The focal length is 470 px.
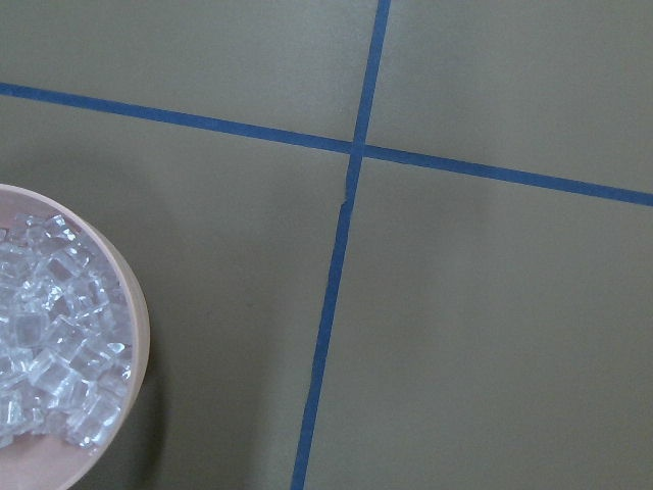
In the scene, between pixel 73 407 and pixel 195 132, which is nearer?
pixel 73 407

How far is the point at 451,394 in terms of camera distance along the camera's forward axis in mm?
370

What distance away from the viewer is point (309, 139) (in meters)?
0.383

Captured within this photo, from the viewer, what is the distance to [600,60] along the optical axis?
387 mm

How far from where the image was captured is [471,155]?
0.382 metres

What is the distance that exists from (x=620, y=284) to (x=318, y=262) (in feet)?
0.792

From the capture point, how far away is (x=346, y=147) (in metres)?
0.383

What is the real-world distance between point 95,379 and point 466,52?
372 mm

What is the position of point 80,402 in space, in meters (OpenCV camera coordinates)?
(-0.163, 0.105, 0.310)

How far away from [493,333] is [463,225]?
0.089m

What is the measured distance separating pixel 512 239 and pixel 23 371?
36.7cm

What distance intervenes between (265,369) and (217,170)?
16.3 cm

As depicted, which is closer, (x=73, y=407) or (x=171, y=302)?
(x=73, y=407)

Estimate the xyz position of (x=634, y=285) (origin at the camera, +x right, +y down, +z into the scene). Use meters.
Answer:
(0.244, 0.033, 0.375)

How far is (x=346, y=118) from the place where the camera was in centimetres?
38.5

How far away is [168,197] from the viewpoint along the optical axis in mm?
381

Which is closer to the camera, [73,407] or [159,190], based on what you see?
[73,407]

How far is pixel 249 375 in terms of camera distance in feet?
1.218

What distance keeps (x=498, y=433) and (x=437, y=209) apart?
0.596ft

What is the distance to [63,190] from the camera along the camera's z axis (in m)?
0.381

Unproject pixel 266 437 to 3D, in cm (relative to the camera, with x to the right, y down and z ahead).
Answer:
(-4.7, 15.1, 36.8)
